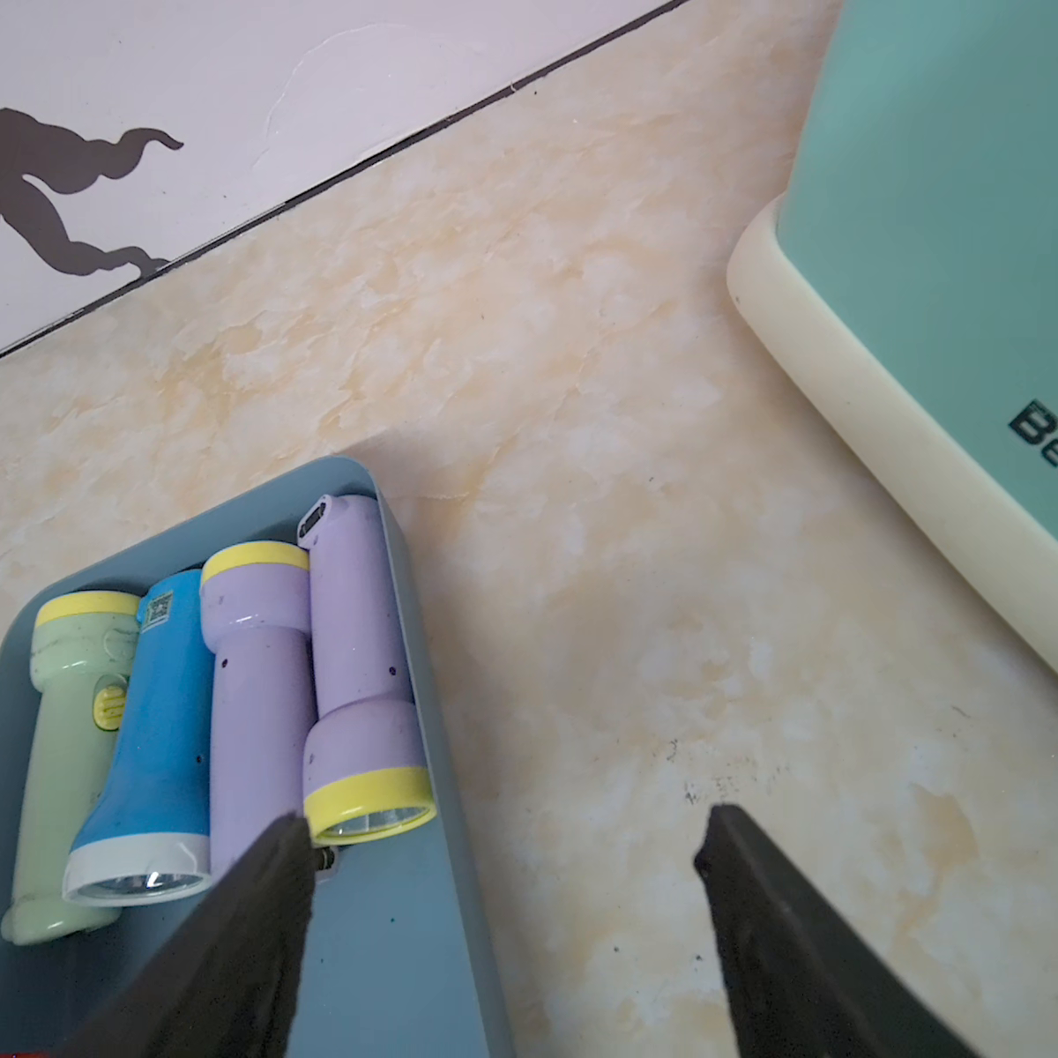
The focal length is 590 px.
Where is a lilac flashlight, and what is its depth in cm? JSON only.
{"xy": [367, 769], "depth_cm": 19.0}
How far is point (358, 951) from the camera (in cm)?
20.7
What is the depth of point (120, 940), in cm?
23.3
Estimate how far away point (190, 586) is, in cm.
25.8
